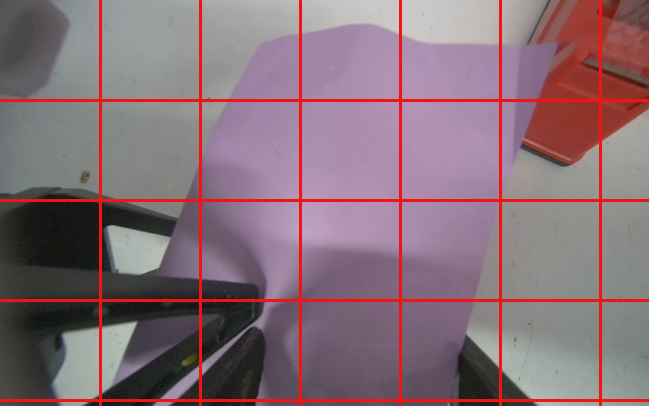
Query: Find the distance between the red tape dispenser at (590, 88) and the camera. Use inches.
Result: 4.2 inches
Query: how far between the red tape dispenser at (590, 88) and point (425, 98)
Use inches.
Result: 3.5 inches
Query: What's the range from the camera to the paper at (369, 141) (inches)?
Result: 3.5 inches
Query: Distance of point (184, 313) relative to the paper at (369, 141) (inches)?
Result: 3.6 inches
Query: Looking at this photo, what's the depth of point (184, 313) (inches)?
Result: 3.2 inches
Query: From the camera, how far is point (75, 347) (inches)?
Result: 7.5 inches
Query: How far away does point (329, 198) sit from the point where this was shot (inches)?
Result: 3.5 inches
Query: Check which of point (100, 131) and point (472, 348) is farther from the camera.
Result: point (100, 131)
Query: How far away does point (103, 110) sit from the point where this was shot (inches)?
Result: 9.0 inches
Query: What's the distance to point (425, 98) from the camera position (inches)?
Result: 3.3 inches
